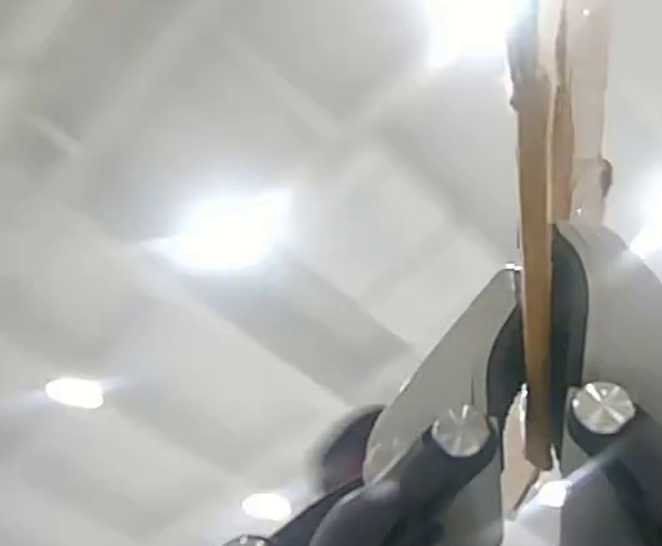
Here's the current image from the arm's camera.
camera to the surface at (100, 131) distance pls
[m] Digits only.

5.1

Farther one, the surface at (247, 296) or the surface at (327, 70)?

surface at (247, 296)

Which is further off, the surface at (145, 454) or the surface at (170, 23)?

surface at (145, 454)

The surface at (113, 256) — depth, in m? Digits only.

5.4

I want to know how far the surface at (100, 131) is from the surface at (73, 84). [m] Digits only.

0.4

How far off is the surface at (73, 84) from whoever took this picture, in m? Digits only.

5.0

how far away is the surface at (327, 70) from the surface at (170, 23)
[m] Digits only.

1.2

